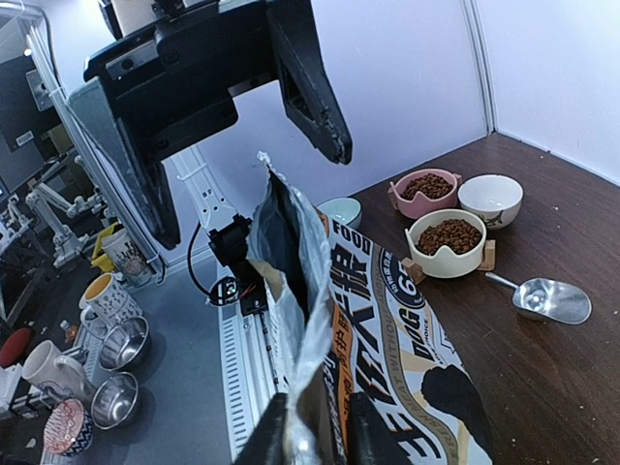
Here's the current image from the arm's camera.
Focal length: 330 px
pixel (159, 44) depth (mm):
114
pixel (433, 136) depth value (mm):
839
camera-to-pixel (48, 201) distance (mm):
1010
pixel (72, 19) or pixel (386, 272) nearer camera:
pixel (386, 272)
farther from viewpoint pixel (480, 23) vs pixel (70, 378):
pixel (480, 23)
